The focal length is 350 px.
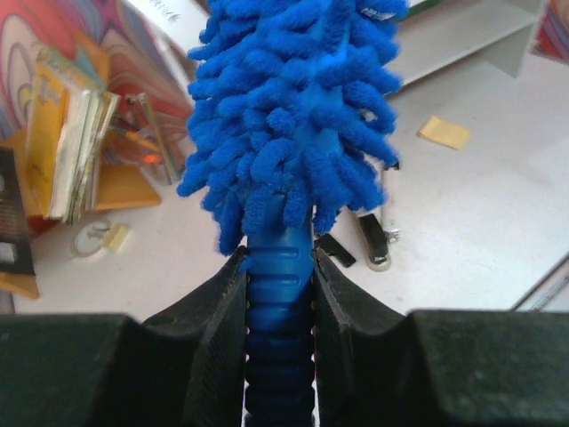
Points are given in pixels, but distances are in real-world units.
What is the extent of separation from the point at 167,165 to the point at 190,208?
0.106 m

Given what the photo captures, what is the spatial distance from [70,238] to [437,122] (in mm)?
778

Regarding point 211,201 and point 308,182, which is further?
point 211,201

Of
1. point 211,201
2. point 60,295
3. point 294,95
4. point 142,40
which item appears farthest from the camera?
point 142,40

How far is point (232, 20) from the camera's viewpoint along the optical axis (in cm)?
12.7

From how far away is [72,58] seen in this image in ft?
1.982

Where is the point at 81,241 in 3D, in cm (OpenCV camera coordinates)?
(-42.2, 5.9, 71.9)

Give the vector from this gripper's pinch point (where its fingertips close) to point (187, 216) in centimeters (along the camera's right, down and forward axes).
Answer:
(-19.0, -1.1, 53.6)

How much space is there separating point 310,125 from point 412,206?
500mm

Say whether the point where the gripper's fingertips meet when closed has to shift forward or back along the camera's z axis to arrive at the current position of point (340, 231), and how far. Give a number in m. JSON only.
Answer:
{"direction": "forward", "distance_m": 0.430}

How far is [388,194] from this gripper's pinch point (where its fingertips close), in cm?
46.6

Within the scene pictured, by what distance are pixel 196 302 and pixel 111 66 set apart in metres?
0.775

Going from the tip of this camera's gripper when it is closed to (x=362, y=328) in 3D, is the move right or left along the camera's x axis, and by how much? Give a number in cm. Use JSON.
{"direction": "right", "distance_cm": 1.6}

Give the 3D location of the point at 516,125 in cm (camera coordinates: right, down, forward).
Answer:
(40.3, -15.2, 60.3)

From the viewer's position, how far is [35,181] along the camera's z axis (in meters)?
0.597

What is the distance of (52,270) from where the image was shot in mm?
701

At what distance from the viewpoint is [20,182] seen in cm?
49.7

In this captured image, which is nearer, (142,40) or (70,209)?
(70,209)

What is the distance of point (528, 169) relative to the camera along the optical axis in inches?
21.72

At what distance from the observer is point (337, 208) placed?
112mm

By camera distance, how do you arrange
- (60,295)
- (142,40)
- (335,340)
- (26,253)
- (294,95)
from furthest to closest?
1. (142,40)
2. (60,295)
3. (26,253)
4. (294,95)
5. (335,340)

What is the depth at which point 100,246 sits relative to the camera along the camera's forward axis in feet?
2.272

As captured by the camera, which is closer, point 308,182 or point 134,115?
point 308,182

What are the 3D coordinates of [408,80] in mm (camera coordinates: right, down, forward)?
(201, -215, 564)

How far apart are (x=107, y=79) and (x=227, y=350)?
1.897 ft

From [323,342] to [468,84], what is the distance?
0.740 meters

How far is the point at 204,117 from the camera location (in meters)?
0.133
